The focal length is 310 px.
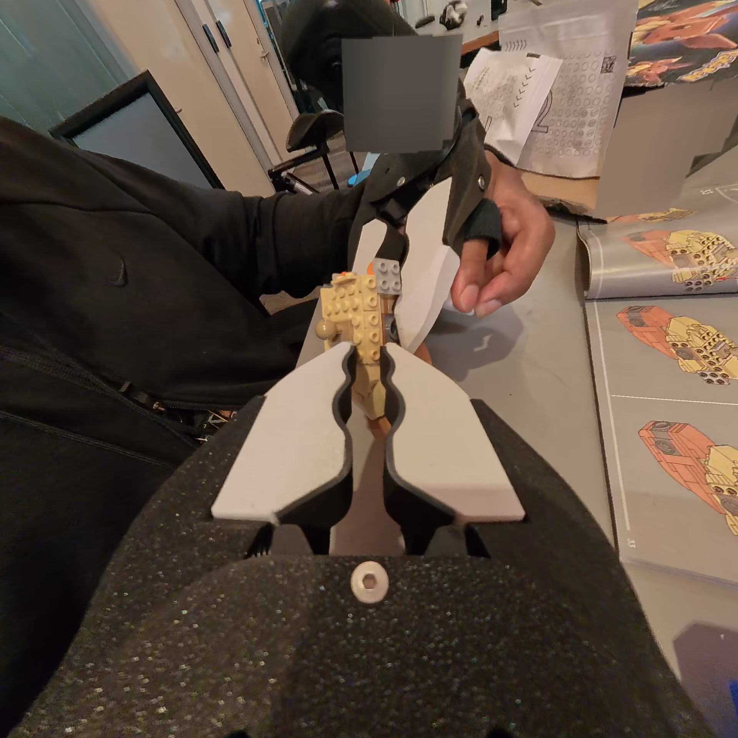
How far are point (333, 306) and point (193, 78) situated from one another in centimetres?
319.5

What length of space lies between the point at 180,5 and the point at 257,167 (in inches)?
40.41

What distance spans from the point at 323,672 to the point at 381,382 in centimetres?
9.7

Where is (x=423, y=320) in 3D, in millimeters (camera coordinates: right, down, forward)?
(27, -24, 153)

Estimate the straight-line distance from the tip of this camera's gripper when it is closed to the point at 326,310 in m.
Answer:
0.032

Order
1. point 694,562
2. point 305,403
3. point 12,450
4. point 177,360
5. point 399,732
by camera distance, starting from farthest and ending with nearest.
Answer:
point 177,360, point 12,450, point 694,562, point 305,403, point 399,732

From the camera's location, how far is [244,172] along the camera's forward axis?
267.4 cm

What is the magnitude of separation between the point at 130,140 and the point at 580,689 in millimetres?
969

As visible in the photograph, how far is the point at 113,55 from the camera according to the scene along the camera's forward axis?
1.681 metres

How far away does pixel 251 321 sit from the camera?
0.370 metres

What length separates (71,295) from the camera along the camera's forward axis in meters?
0.235

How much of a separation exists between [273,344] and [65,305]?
179 mm

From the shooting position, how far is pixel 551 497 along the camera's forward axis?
0.068 metres

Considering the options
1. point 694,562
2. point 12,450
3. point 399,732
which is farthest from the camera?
point 12,450

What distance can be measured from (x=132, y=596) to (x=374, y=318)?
116 mm

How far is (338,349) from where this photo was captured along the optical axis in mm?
119

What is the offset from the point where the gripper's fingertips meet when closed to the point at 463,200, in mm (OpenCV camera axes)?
(45, -70, 3)

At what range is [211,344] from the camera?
294 millimetres

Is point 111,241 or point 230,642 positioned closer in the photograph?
point 230,642

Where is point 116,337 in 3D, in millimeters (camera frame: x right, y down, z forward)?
(-199, -25, 243)

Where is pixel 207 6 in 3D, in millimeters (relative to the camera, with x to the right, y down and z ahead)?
(-1211, -2724, 2326)

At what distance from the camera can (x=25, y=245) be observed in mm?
230

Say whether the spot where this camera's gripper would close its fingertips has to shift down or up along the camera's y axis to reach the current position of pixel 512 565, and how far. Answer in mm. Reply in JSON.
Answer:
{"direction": "down", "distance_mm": 45}

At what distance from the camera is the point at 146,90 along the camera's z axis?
60.8 cm

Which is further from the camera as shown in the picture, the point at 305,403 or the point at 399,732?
the point at 305,403

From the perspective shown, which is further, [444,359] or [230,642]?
[444,359]

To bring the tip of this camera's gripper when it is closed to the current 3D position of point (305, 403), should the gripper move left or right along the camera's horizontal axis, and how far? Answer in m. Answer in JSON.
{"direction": "left", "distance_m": 0.019}
